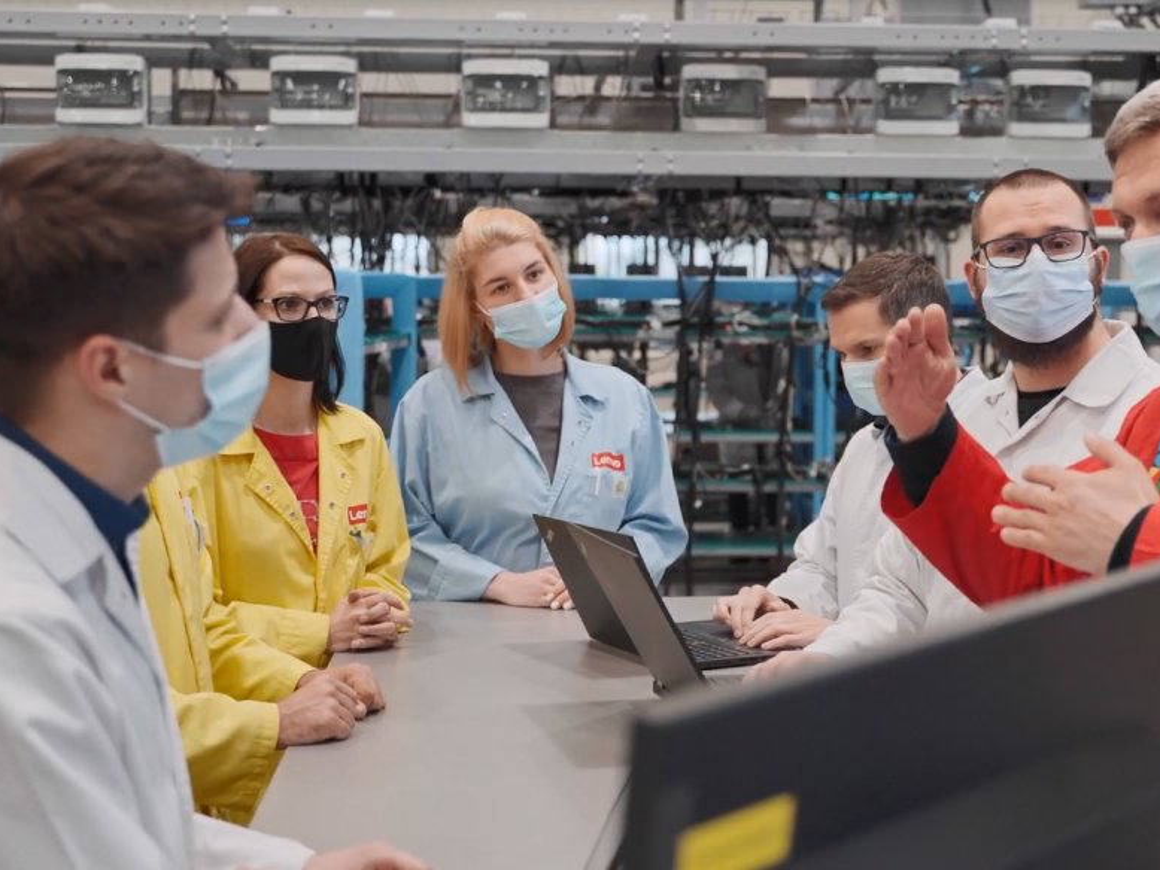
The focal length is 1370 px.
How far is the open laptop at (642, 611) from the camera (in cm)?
208.4
